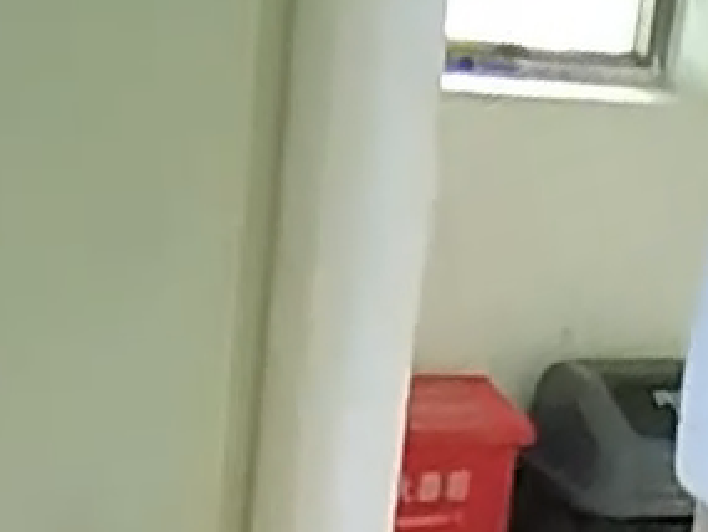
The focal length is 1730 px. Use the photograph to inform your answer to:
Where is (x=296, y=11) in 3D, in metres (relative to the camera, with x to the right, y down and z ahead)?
(-0.072, -0.325, 2.257)

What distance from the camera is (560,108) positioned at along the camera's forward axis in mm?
2762

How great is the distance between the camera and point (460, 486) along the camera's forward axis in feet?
7.838

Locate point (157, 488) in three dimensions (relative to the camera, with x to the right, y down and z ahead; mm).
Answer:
(-203, 230, 1798)

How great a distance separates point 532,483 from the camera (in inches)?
93.92

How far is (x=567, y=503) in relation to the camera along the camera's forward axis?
7.697 ft

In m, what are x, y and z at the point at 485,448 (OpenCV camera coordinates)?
(0.183, 0.254, 2.397)

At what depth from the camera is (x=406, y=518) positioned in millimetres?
2371

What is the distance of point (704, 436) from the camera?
2.482 feet

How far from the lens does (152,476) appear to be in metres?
1.795

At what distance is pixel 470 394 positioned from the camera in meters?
2.401

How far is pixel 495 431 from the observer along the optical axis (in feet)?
7.881

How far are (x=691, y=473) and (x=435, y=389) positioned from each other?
1627 mm
